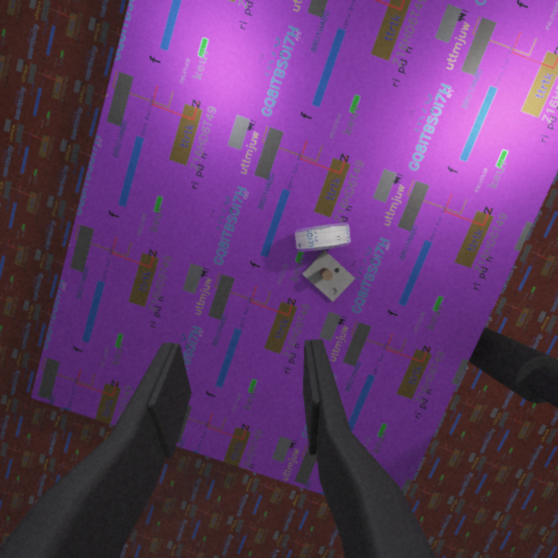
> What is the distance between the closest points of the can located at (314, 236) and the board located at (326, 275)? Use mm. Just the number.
5
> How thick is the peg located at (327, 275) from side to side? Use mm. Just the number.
17
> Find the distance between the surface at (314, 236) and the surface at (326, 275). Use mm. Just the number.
72
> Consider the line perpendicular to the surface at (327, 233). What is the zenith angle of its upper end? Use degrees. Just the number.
3
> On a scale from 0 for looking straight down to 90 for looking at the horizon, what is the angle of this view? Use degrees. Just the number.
8
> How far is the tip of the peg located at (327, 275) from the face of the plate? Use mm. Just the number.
41
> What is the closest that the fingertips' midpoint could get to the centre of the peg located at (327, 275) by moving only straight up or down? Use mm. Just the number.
83
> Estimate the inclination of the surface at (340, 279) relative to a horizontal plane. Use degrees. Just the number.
0
